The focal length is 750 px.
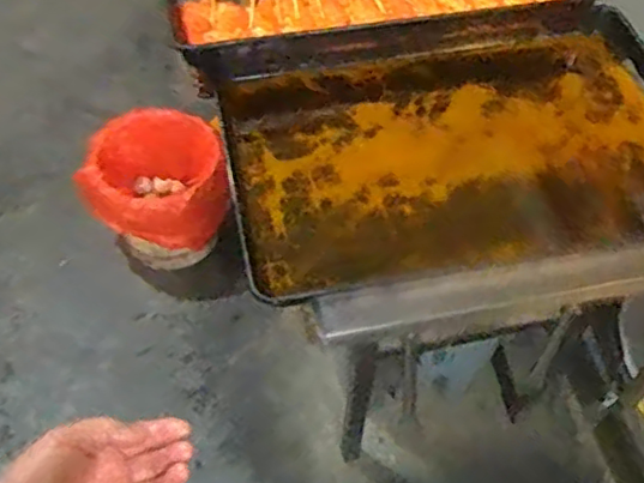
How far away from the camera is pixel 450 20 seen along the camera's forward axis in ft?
3.406

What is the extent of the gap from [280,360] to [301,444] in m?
0.197

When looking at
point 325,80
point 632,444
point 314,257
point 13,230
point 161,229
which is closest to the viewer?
point 314,257

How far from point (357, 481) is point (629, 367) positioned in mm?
543

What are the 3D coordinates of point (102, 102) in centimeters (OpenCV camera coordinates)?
(-59.2, -37.6, 202.0)

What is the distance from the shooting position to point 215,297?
1.688 metres

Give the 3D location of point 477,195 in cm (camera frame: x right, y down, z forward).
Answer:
(19.6, -5.8, 94.5)

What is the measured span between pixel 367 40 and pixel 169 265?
0.848m

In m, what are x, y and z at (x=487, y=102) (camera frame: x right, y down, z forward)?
(0.231, -0.194, 1.043)

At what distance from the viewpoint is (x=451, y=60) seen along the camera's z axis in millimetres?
1063

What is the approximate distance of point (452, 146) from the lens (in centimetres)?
98.9

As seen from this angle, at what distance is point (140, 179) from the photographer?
167.3 centimetres

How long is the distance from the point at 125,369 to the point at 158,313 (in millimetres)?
157

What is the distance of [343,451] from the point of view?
1.461 metres

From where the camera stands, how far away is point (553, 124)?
1.022 meters

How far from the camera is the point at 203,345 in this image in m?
1.574

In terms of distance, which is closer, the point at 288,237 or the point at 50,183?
the point at 288,237

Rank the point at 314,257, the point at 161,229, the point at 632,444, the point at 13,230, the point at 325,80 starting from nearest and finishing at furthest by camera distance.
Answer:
the point at 314,257, the point at 325,80, the point at 632,444, the point at 161,229, the point at 13,230

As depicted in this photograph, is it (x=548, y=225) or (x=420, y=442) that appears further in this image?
(x=420, y=442)

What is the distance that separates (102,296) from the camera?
1.687m

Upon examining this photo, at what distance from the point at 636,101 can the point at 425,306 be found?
1.513 feet

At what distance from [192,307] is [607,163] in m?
0.998
